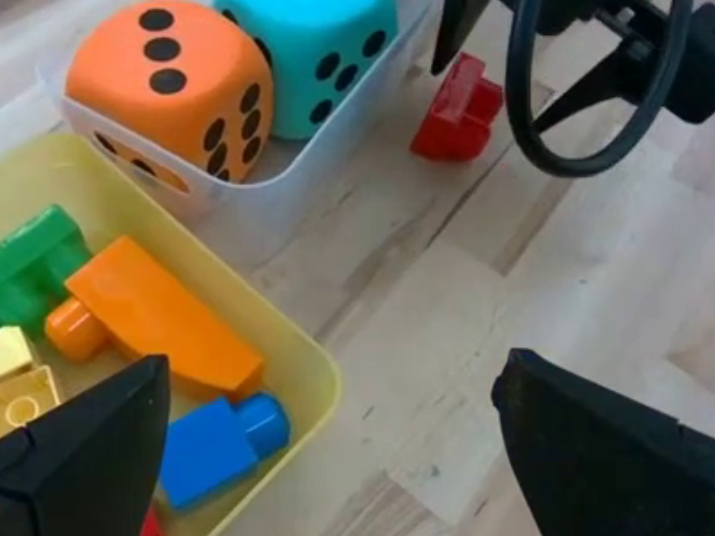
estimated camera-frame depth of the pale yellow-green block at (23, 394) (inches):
9.7
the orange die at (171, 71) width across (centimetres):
9.6
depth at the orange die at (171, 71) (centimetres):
26.3
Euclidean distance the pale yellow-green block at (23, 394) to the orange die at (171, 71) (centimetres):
15.8
